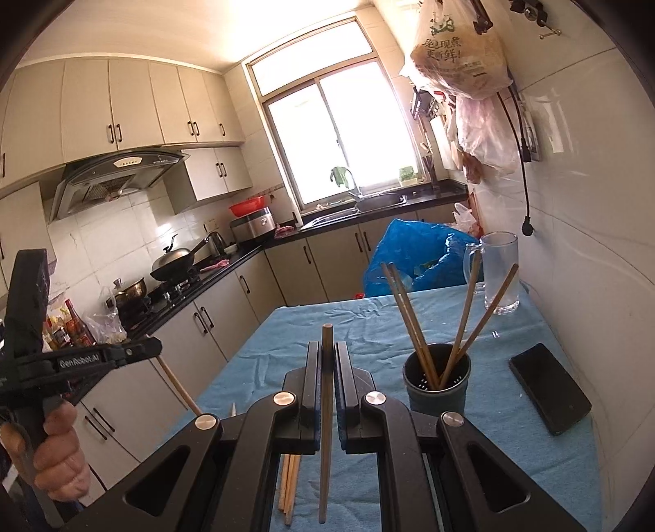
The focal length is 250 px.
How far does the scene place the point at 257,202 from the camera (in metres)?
2.055

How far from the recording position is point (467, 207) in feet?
4.062

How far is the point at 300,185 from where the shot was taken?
2.198 meters

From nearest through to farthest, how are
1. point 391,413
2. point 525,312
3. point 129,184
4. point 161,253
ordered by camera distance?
point 391,413
point 525,312
point 129,184
point 161,253

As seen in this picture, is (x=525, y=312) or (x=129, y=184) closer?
(x=525, y=312)

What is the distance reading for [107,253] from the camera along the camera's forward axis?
1130 millimetres

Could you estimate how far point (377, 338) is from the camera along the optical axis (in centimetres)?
49.9

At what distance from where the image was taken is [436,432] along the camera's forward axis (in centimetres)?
6.5

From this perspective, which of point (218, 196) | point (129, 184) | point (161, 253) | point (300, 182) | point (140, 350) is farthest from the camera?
point (300, 182)

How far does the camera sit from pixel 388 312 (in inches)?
22.59

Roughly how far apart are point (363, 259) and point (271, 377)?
1238 mm

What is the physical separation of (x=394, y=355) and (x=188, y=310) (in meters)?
1.073

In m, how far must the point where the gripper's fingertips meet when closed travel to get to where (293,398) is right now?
0.053

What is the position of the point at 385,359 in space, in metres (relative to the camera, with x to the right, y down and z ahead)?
(0.114, 0.139, 0.437)

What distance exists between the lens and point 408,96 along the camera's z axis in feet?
4.825

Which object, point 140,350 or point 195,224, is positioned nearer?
point 140,350

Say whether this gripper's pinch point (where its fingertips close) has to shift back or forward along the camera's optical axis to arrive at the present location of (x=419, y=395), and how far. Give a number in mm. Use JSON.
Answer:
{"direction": "forward", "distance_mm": 108}

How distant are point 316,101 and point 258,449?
237.7cm

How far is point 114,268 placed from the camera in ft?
3.844

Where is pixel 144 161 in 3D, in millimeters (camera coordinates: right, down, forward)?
(-976, -669, 1001)

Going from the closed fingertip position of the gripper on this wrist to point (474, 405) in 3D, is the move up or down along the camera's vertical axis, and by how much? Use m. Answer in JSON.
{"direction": "down", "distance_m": 0.135}

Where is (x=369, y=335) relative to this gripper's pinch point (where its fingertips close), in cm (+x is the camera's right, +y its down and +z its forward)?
(9.7, 7.4, 38.8)

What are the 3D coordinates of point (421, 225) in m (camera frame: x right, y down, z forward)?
(0.342, -0.199, 0.804)

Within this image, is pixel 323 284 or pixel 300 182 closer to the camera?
pixel 323 284

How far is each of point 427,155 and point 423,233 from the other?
45.38 inches

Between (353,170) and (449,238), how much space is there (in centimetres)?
151.8

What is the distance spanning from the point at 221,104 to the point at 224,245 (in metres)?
1.346
